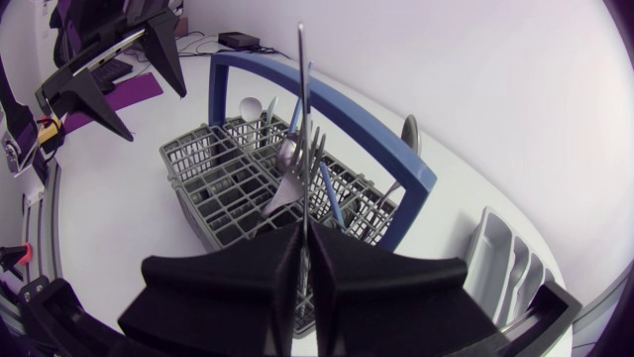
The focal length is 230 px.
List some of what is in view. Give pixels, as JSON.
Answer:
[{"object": "thin utensil", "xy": [302, 90]}, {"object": "organizer", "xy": [505, 260]}]

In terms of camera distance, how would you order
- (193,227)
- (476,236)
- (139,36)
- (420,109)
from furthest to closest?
(420,109), (476,236), (193,227), (139,36)

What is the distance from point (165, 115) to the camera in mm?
445

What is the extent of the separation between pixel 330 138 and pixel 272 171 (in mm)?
296

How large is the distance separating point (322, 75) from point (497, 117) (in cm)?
62.2

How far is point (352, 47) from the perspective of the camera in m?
0.688

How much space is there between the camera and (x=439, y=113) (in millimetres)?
571

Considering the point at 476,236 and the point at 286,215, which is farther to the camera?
the point at 476,236

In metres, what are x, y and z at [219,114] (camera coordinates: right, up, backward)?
(-0.096, 0.057, -0.227)

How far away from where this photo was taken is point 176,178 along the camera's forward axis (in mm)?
177

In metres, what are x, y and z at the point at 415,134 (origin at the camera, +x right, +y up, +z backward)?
(0.094, 0.029, -0.179)

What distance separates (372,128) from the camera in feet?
0.338

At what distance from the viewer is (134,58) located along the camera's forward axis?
2.496 feet

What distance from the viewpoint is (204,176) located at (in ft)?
0.613

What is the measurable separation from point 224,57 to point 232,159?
93 mm

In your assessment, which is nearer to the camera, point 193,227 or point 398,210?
point 398,210

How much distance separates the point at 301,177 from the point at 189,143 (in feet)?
0.434

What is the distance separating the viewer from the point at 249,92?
0.585 meters
